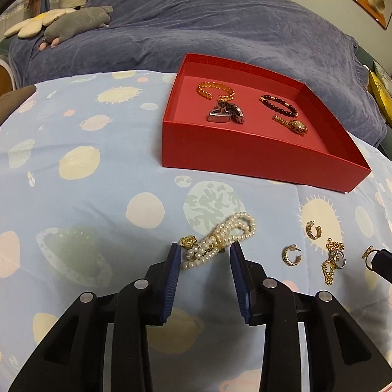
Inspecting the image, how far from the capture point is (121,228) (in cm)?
12.7

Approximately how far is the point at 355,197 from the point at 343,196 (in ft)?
0.111

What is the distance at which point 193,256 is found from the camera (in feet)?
0.401

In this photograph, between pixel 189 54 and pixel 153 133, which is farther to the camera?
pixel 189 54

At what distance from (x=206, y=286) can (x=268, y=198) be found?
9.8cm

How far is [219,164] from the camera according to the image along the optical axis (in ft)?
0.527

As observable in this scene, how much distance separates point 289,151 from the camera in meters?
0.143

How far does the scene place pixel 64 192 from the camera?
0.133m

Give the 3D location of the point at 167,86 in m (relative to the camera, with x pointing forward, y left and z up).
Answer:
(0.258, 0.048, 0.174)

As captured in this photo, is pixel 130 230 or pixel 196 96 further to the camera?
pixel 196 96

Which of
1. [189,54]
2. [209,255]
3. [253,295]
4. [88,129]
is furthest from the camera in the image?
[189,54]

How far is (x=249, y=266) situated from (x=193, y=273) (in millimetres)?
44

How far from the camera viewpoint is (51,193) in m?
0.130

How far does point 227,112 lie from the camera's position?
0.724ft

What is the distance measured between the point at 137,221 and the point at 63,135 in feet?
0.479

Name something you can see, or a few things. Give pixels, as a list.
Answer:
- pearl bracelet [223, 238]

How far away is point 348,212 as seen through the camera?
0.177 metres

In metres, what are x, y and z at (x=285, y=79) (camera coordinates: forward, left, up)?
(0.280, -0.169, 0.228)
